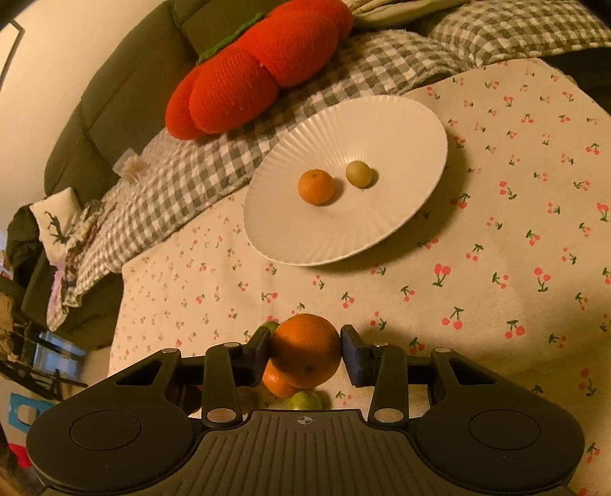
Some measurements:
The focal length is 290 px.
Input: Does hugging the left side of the frame give more or less clearance from the white plate seen at [401, 126] than hugging the right side?
Output: More
Input: Ranking the objects by how close they appear to the image's bottom edge, closest first, does the orange seen at [305, 349] rank above the yellow-green fruit seen at [358, 173]?
Output: Yes
Input: If the orange seen at [305, 349] is ranked as less distant from the camera than the yellow-green fruit seen at [358, 173], is that ranking wrong or correct?
Output: Correct
Input: Reading the photo left to right like a line of English text, do you come to the white plate seen at [401, 126] after or before the photo's centre?
Output: After
